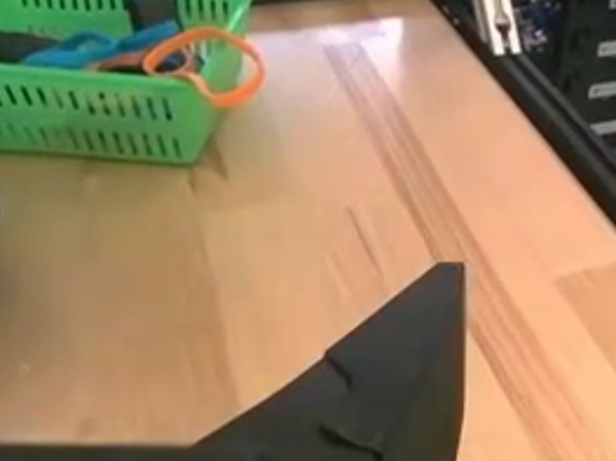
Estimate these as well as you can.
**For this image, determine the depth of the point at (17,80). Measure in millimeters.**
370 mm from the camera.

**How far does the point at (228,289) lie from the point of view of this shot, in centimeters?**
Close to 33.5 cm.

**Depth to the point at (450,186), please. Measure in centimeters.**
Around 37.9 cm.

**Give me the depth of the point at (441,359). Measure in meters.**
0.078 m.

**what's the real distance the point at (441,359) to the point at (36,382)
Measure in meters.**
Around 0.255 m.

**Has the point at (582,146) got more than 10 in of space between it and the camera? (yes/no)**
yes

